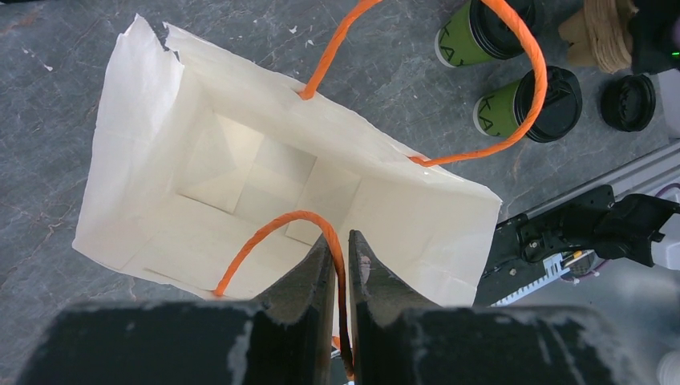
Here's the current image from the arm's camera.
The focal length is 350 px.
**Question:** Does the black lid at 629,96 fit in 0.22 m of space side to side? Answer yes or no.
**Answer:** yes

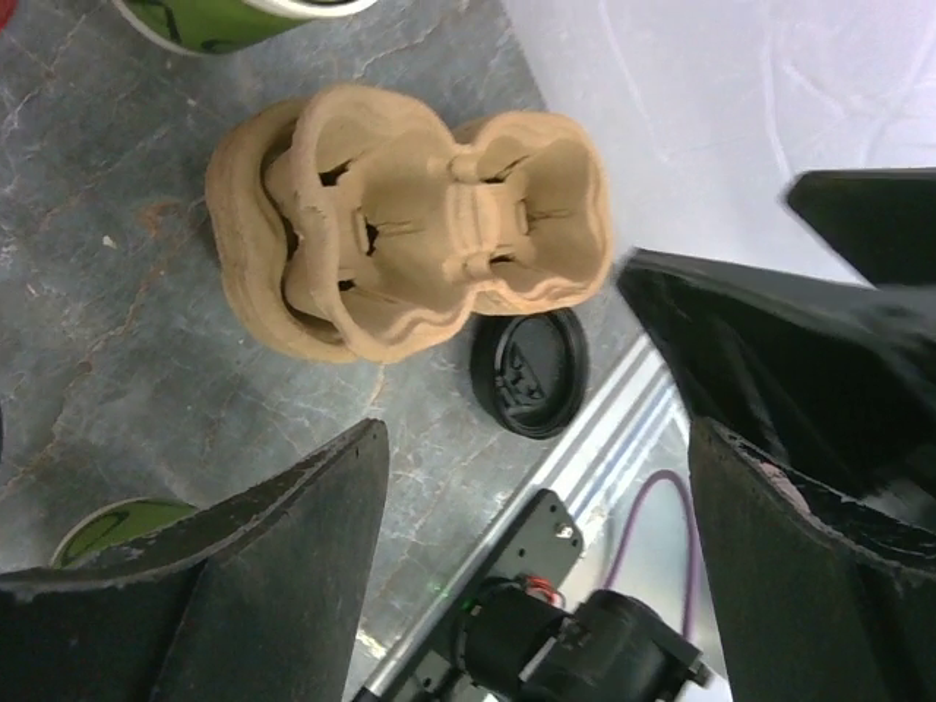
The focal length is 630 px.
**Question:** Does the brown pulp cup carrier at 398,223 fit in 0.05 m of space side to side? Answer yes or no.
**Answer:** no

